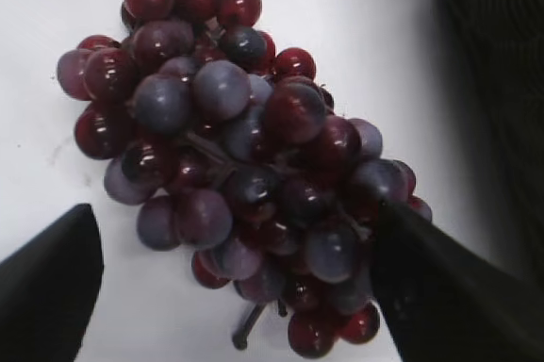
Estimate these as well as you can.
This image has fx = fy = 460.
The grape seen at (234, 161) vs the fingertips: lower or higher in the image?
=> higher
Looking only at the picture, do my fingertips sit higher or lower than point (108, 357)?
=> higher
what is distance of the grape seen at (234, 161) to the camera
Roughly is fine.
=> 15 cm
